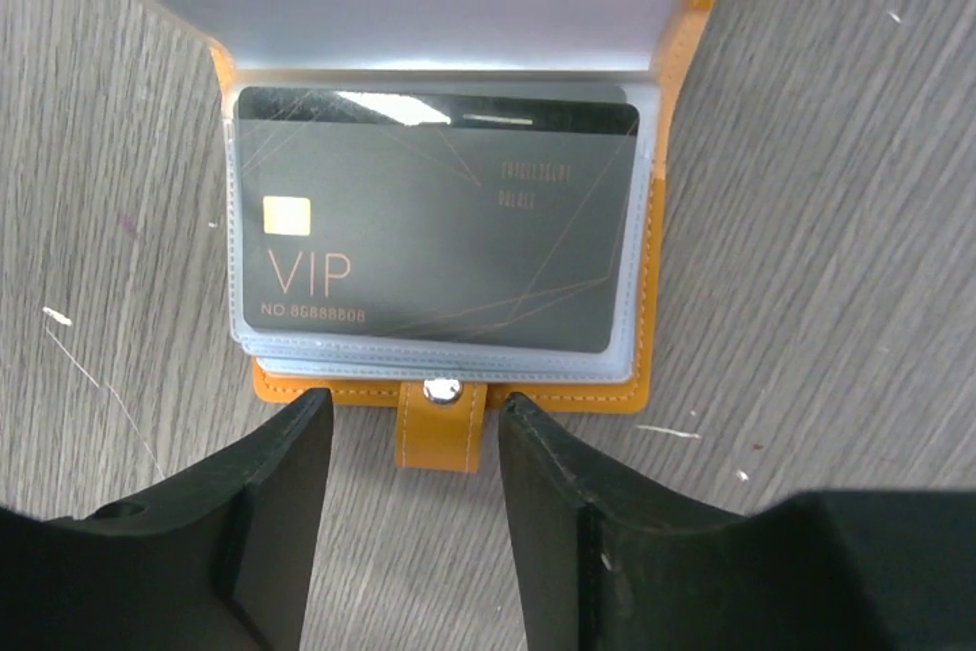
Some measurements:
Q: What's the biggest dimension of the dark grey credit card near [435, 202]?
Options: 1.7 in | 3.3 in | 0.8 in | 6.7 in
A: 3.3 in
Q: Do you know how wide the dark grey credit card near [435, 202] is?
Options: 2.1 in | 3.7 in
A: 2.1 in
